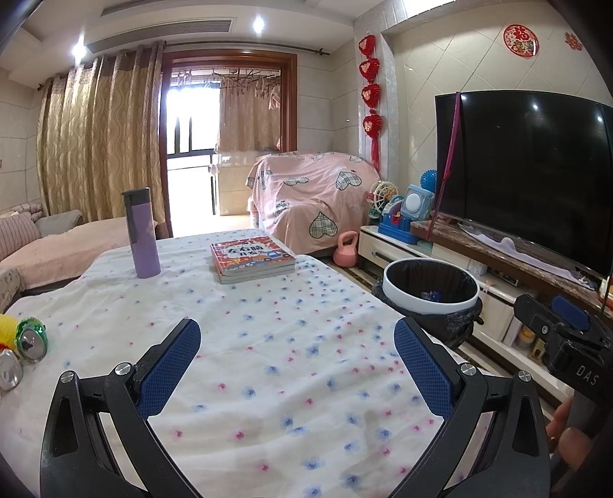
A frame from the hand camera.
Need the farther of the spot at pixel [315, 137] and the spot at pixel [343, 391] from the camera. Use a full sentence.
Of the pair the spot at pixel [315, 137] and the spot at pixel [343, 391], the one farther out is the spot at pixel [315, 137].

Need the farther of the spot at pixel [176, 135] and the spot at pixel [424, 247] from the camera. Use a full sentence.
Of the pair the spot at pixel [176, 135] and the spot at pixel [424, 247], the one farther out is the spot at pixel [176, 135].

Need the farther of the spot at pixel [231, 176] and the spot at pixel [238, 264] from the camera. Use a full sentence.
Of the pair the spot at pixel [231, 176] and the spot at pixel [238, 264], the one farther out is the spot at pixel [231, 176].

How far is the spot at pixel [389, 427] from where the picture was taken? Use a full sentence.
Along the camera's viewing axis, the spot at pixel [389, 427] is 165 mm out.

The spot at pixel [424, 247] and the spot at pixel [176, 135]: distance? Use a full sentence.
The estimated distance from the spot at pixel [176, 135] to the spot at pixel [424, 247] is 3705 mm.

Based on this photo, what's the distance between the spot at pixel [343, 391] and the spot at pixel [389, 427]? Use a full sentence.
The distance separating the spot at pixel [343, 391] and the spot at pixel [389, 427] is roughly 65 mm.

